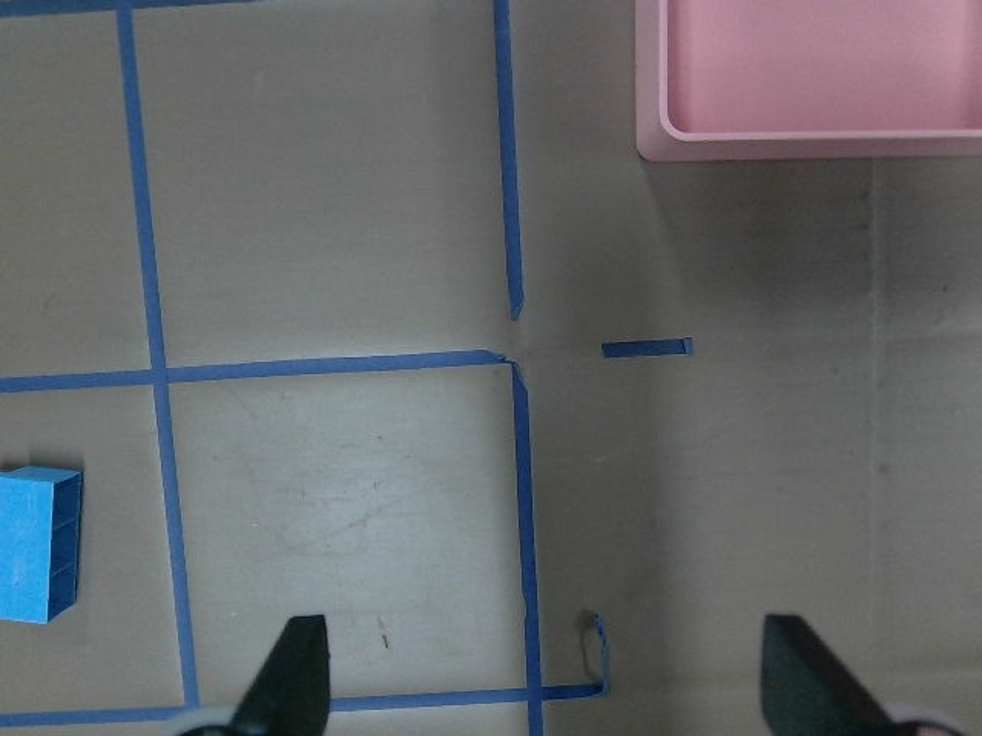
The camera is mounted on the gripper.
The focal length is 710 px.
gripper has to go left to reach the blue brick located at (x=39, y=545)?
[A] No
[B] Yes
B
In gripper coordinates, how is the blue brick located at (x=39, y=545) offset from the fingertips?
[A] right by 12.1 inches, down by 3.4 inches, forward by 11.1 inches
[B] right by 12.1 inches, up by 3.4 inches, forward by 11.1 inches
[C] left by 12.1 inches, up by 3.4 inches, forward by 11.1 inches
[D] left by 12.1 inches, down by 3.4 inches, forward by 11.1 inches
D
